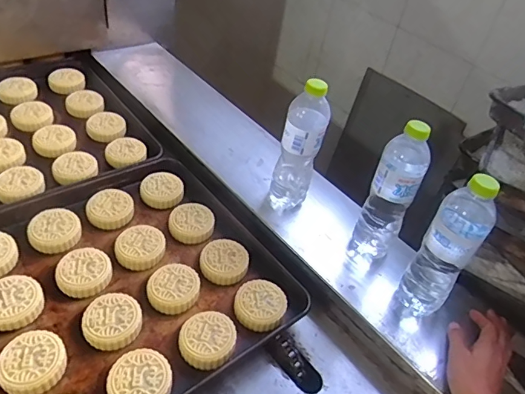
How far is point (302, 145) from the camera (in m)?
0.696
